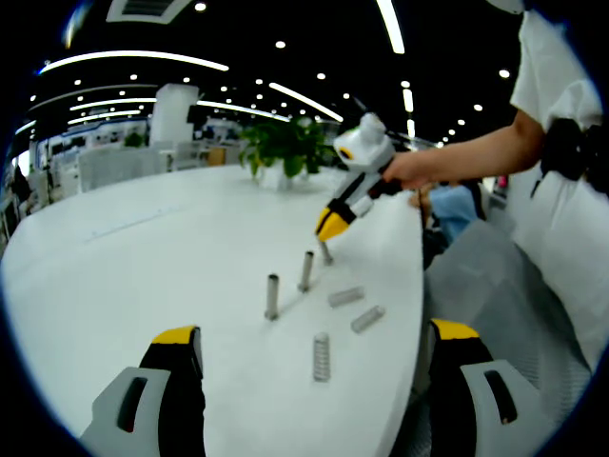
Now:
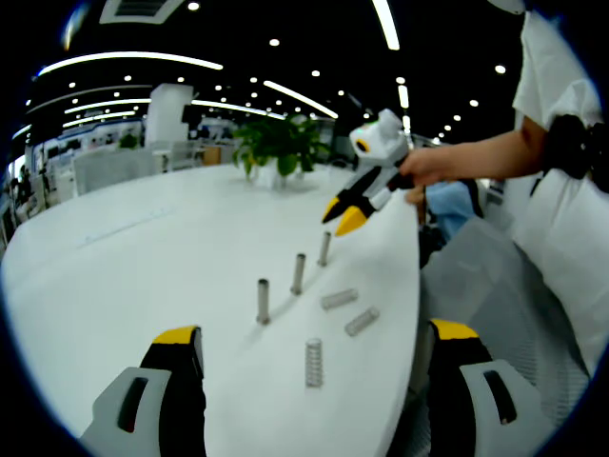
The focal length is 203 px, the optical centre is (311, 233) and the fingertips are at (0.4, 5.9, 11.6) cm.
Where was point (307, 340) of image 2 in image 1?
[315, 335]
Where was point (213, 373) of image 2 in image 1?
[220, 368]
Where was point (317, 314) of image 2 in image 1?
[324, 311]
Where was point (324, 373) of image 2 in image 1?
[331, 368]
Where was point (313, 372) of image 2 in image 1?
[321, 367]
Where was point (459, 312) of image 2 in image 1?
[461, 312]
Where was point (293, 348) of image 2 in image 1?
[300, 344]
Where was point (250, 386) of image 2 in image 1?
[257, 380]
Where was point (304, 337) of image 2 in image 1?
[311, 332]
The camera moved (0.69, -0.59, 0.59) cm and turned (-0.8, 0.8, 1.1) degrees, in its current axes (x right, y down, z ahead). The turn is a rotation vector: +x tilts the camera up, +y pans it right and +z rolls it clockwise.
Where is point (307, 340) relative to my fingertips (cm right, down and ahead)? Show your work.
Match in image 1: (315, 335)
Lens distortion: small
Corrected for the turn = (315, 335) rotated by (0.8, -0.8, -1.1) degrees = (314, 331)
Disparity in y = 331 - 340 = -9 px, too small to triangulate
Estimated depth ≈ 19.6 cm
Right of the camera ≈ -0.4 cm
Down from the camera ≈ 11.5 cm
Offset = (right, down, depth) - fingertips = (-0.4, 11.5, 19.6) - (0.4, 5.9, 11.6) = (-0.8, 5.6, 8.0) cm
Between the fingers? no
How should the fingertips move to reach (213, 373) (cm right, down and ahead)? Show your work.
Match in image 1: (220, 368)
Lens distortion: too large to triangulate
Estimated depth ≈ 13.6 cm
Right of the camera ≈ -8.9 cm
Down from the camera ≈ 12.9 cm
Offset = (right, down, depth) - fingertips = (-8.9, 12.9, 13.6) - (0.4, 5.9, 11.6) = (-9.3, 7.0, 2.0) cm
Between the fingers? no
